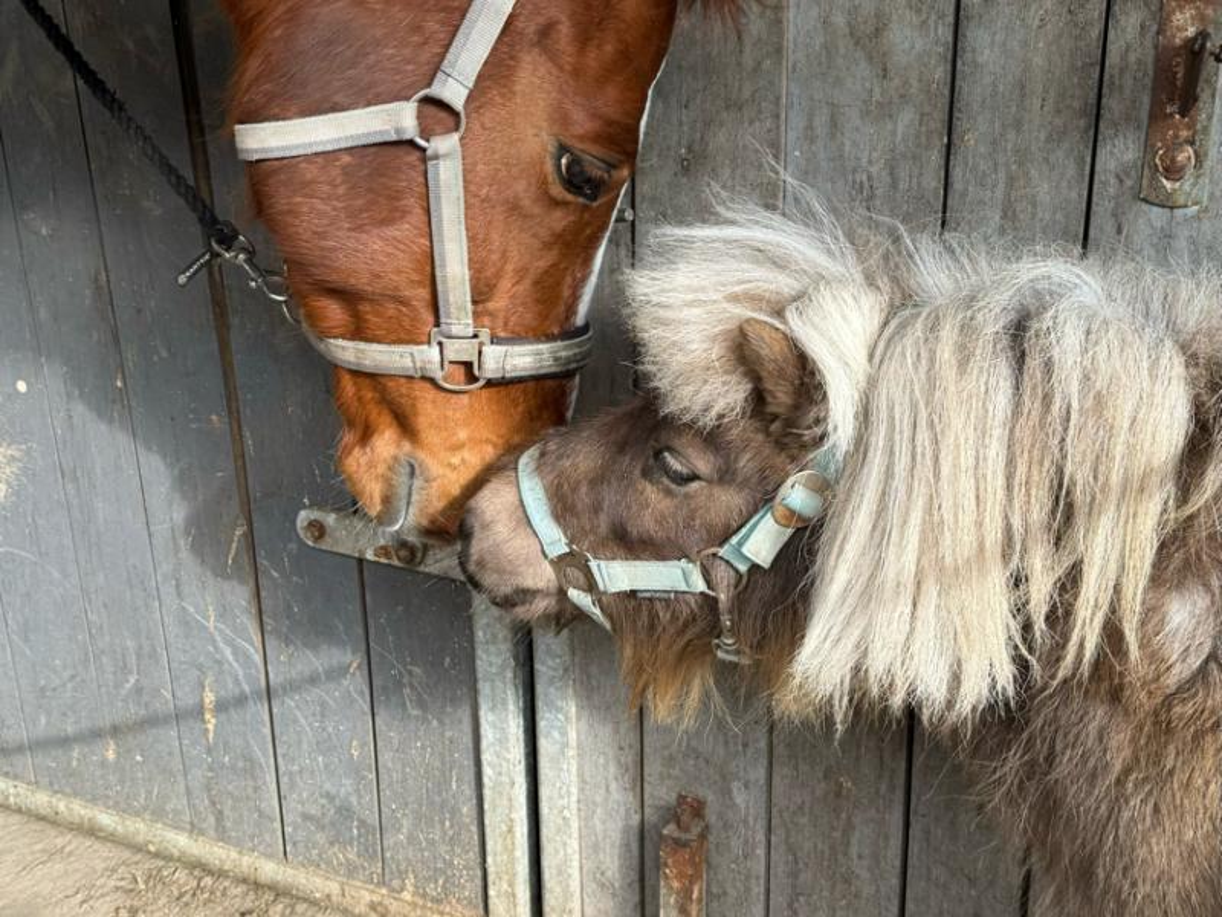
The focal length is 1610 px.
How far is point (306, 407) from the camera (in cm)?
135.1
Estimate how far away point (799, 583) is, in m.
0.940
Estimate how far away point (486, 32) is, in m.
0.952
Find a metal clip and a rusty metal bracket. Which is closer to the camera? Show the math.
Metal clip: pixel (242, 260), depth ~ 115.0 cm
Rusty metal bracket: pixel (375, 543), depth ~ 133.1 cm
Compare the depths: 115.0 < 133.1
Answer: metal clip
